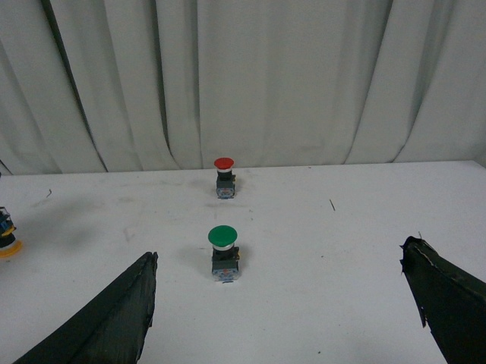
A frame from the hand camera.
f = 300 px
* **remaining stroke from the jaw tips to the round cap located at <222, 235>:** 0.23 meters
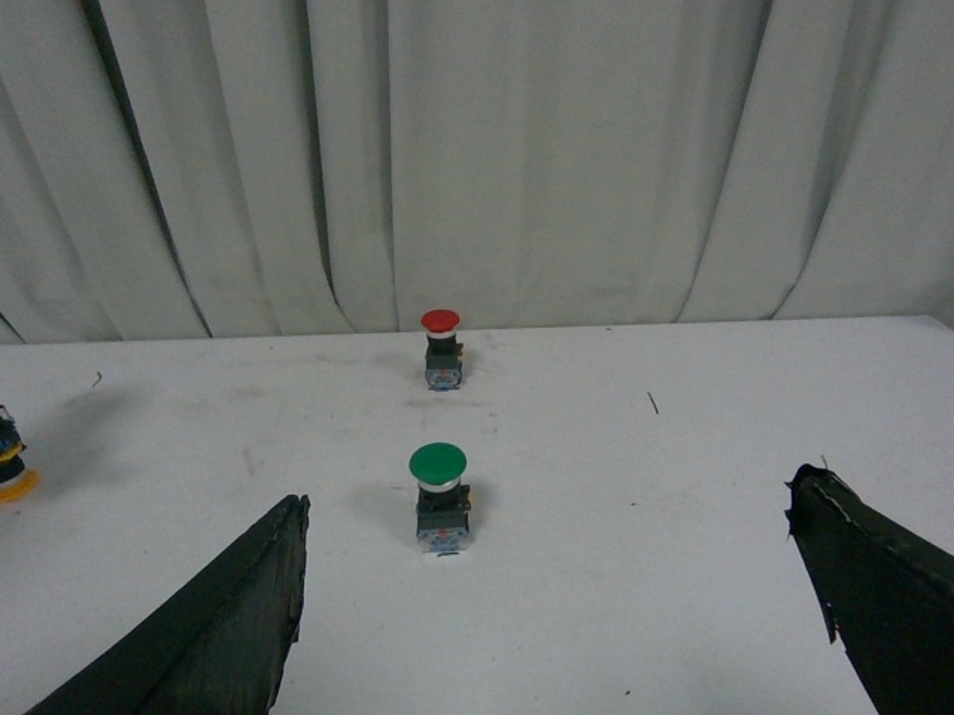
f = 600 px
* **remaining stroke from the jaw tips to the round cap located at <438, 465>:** 0.23 meters
